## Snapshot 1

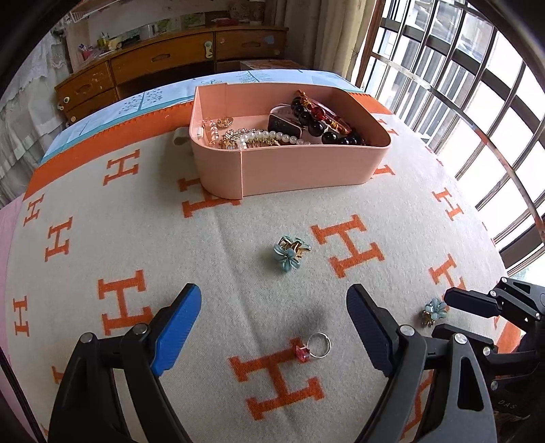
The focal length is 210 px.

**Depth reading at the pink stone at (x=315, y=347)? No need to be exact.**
It's 114 mm away.

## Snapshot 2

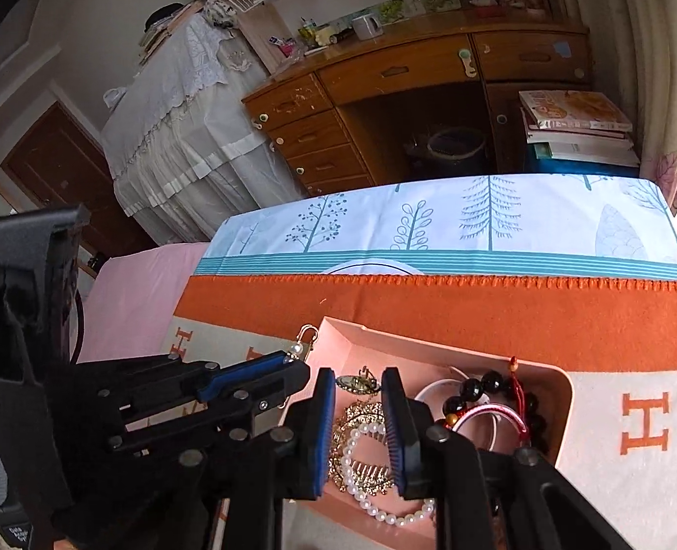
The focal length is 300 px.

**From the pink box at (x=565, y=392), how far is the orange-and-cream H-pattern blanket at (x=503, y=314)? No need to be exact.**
About 90 mm, straight-line.

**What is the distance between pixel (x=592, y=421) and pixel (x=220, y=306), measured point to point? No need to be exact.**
They're about 416 mm apart.

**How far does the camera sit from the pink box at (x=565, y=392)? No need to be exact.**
122 mm or so.

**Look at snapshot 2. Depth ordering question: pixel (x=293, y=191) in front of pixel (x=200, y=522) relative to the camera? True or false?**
False.

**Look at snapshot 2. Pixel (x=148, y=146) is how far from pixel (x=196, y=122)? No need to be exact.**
Just about 517 mm.

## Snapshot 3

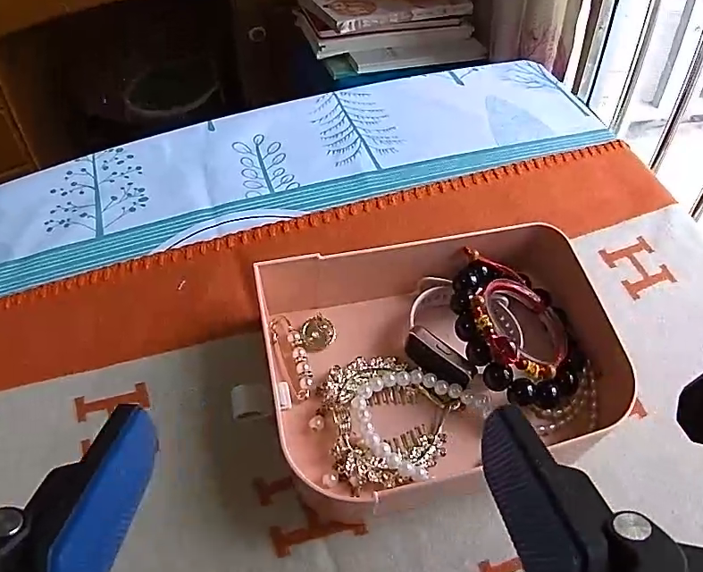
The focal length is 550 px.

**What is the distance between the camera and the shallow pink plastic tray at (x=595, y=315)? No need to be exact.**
277 mm or so.

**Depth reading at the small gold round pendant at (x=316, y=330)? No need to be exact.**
I'd estimate 311 mm.

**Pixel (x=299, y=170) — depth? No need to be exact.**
Estimated at 400 mm.

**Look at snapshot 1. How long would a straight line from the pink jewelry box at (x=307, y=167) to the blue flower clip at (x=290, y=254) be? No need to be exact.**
They're about 68 mm apart.

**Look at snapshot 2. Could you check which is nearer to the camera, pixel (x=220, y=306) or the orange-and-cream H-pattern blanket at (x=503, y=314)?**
The orange-and-cream H-pattern blanket at (x=503, y=314), it seems.

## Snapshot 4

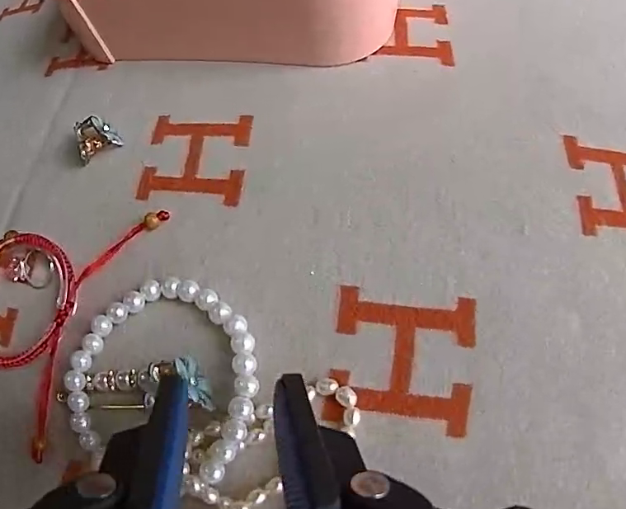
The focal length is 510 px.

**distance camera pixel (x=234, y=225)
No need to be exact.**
The depth is 185 mm.

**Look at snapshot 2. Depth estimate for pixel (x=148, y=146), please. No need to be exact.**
About 1305 mm.

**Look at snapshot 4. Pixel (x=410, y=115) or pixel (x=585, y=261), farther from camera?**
Pixel (x=410, y=115) is the more distant one.

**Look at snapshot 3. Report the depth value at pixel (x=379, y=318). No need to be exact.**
Estimated at 320 mm.

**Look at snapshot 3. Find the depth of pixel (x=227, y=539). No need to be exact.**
Pixel (x=227, y=539) sits about 246 mm away.

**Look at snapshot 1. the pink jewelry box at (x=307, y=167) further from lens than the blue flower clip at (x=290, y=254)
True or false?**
True.

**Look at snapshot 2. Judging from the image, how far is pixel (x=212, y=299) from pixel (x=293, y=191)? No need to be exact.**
They're about 1095 mm apart.

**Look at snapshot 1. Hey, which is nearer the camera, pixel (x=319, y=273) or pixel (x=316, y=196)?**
Should be pixel (x=319, y=273).

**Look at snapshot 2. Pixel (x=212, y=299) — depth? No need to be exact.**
Its depth is about 401 mm.

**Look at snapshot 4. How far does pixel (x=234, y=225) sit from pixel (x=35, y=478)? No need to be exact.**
The distance is about 122 mm.

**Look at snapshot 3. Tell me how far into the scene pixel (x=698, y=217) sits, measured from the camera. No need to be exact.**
I'd say 760 mm.

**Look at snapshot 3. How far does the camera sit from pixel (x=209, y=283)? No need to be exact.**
336 mm.

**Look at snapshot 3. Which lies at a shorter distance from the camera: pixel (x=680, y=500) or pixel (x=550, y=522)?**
Pixel (x=550, y=522) sits closer.

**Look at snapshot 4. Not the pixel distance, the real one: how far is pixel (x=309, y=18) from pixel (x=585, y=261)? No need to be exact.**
It comes to 140 mm.

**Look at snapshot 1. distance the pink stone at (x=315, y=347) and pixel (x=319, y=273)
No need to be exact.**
Estimated: 50 mm.

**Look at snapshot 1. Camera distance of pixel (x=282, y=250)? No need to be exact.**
Pixel (x=282, y=250) sits about 134 mm away.

